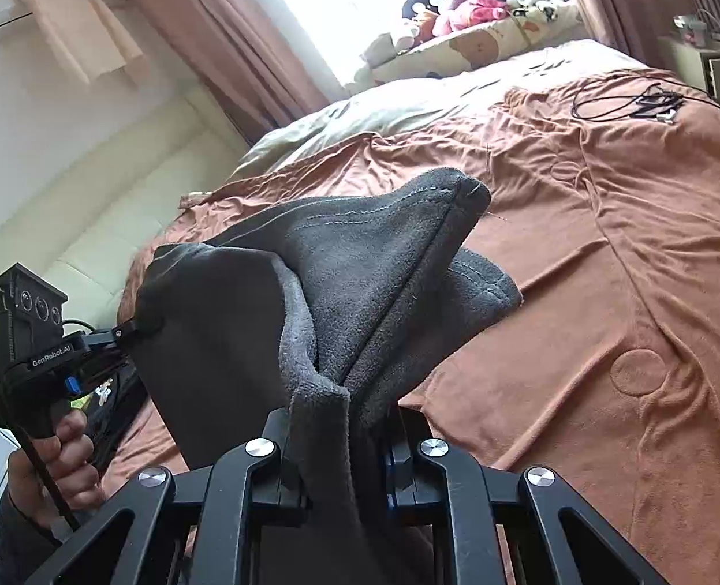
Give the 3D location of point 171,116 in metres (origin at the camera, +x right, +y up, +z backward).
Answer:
(-1.060, 0.997, -1.677)

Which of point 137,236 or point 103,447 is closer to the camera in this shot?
point 103,447

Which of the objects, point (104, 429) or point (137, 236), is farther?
point (137, 236)

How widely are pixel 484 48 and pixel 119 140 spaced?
1875 millimetres

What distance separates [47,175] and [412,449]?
177.3 centimetres

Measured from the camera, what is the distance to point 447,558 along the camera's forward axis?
0.06m

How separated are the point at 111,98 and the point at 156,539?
7.008 feet

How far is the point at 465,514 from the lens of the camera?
0.06 metres

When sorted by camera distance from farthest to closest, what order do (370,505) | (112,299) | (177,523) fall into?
(112,299) → (370,505) → (177,523)

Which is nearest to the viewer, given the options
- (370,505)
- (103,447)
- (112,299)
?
(370,505)

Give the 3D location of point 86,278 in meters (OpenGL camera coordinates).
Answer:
(-1.075, 0.054, -1.136)

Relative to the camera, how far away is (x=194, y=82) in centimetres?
177.9

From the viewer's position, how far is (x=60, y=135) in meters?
1.14

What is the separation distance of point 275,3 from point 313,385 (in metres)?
2.15

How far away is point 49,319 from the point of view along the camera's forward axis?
26.6cm

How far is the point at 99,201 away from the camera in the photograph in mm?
1258

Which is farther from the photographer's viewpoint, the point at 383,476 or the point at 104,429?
the point at 104,429

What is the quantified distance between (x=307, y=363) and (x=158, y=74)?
7.619 feet

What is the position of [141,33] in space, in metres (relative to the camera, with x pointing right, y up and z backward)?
(-1.304, 1.572, -1.468)

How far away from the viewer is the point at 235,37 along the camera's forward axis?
1.51m

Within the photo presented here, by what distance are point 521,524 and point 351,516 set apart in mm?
48

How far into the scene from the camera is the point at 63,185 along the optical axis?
3.715 feet

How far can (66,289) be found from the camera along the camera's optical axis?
1057 millimetres
